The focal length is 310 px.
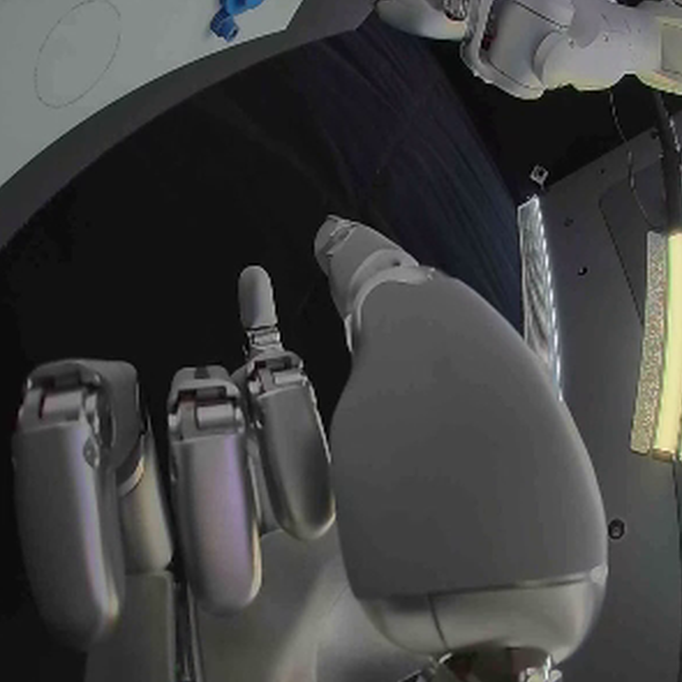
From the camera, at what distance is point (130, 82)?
0.597 feet

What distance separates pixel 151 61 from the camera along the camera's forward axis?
0.186 metres

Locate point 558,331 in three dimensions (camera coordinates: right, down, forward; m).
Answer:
(1.589, -0.052, 1.955)

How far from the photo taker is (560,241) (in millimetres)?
2332

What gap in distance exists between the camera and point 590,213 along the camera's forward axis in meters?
2.162

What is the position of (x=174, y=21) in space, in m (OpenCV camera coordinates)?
(-0.129, -0.197, 0.172)

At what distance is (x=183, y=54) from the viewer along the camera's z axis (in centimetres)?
21.4

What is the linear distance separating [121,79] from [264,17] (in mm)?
193

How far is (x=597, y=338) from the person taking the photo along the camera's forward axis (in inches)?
65.81

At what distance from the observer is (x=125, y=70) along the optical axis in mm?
168

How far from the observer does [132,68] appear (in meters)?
0.173

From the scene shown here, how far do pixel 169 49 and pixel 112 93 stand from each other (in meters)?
0.058

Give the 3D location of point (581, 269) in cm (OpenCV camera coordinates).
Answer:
(191.2, -45.5, 201.8)

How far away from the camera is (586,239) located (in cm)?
209.7
